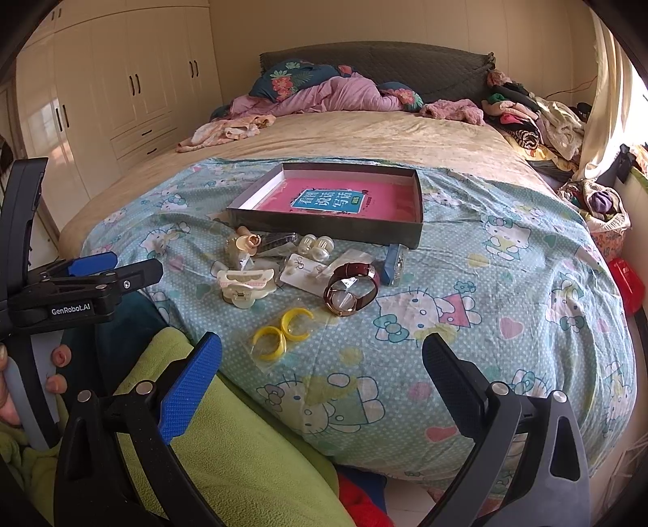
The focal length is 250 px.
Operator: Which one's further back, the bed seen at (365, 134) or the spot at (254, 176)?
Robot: The bed seen at (365, 134).
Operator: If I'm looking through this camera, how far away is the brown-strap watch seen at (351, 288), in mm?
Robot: 298 millimetres.
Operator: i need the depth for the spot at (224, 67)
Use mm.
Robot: 2094 millimetres.
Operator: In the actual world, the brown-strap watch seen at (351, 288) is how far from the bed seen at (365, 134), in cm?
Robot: 77.8 centimetres.
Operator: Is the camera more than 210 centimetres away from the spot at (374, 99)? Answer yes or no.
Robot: No.
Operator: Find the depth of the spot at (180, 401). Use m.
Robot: 0.069 metres.
